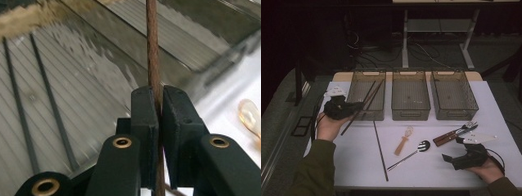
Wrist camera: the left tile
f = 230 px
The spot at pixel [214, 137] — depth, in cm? 7.2 centimetres
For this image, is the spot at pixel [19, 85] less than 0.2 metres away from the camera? no
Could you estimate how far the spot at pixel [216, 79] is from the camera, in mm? 287 millimetres
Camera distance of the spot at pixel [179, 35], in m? 0.373 metres
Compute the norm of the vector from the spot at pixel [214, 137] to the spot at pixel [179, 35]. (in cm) 32.6 centimetres
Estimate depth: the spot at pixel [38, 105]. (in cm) 26.1 centimetres
